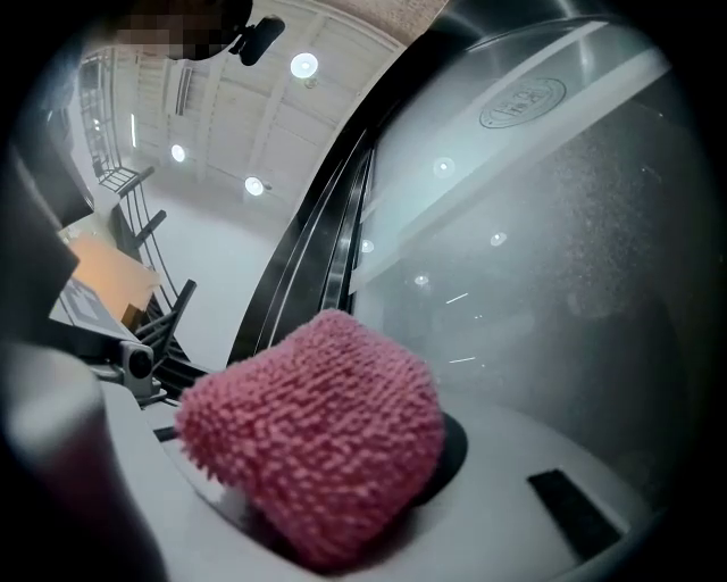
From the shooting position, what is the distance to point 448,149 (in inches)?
7.38

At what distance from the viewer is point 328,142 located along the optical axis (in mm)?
3011

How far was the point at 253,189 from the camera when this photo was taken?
137.67 inches

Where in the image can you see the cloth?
[317, 438]

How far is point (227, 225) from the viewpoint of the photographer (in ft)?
13.04

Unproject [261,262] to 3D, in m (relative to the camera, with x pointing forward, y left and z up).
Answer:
(4.256, 2.755, 0.784)

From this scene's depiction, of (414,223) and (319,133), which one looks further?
(319,133)

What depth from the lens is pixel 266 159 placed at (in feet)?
11.60

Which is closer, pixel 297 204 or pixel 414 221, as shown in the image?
pixel 414 221

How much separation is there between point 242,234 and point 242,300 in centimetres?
199.1

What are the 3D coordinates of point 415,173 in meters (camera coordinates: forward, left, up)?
(0.241, -0.086, 0.192)

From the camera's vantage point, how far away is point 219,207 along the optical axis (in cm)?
391.4

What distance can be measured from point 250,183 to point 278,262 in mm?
3822

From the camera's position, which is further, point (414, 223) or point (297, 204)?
point (297, 204)

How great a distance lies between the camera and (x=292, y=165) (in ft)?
12.23

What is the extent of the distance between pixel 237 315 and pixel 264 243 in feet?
7.22

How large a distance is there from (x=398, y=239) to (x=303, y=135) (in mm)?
4845

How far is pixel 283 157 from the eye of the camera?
353.8cm
